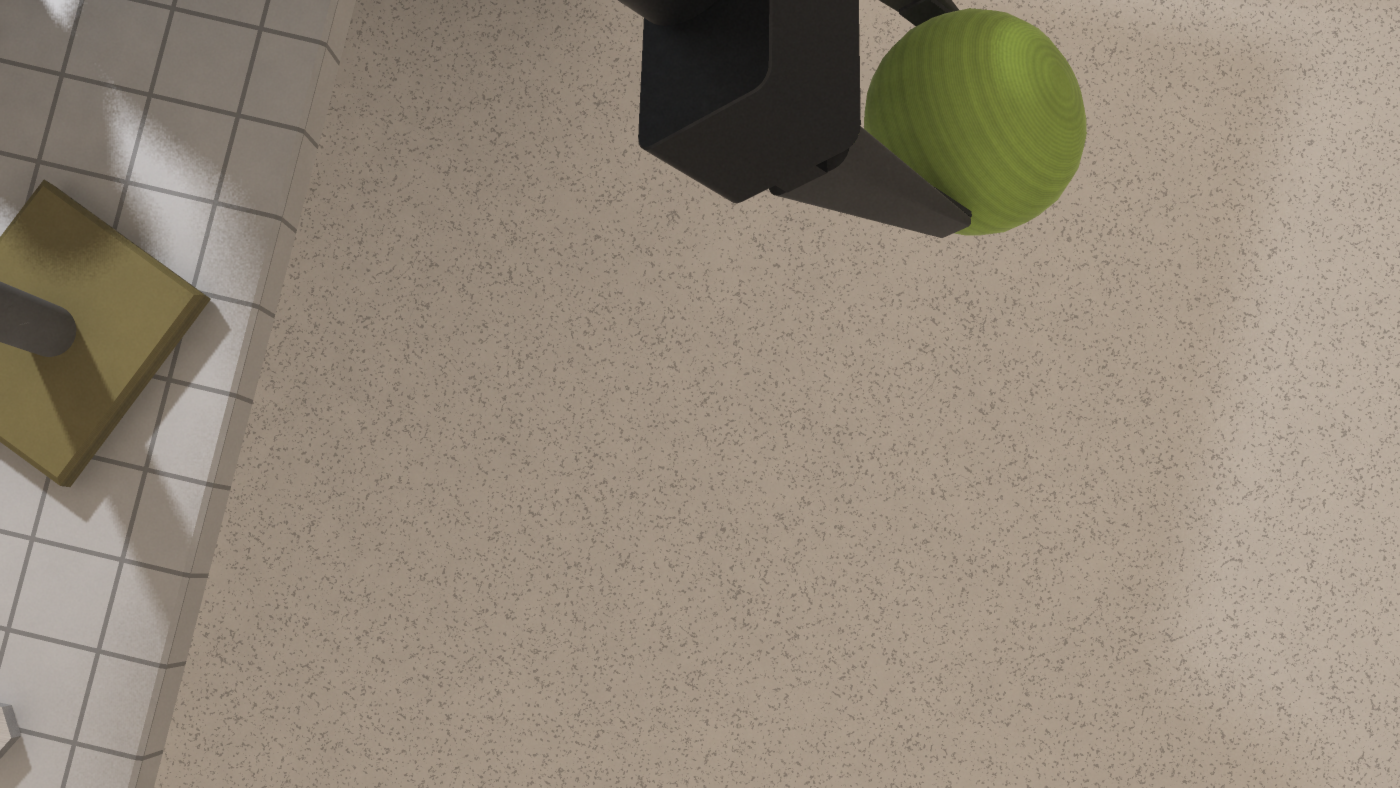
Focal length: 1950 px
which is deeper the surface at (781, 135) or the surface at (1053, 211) The surface at (1053, 211)
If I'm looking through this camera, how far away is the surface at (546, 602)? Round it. 5 feet
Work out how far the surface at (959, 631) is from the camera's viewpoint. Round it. 5 feet
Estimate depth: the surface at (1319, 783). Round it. 5 feet
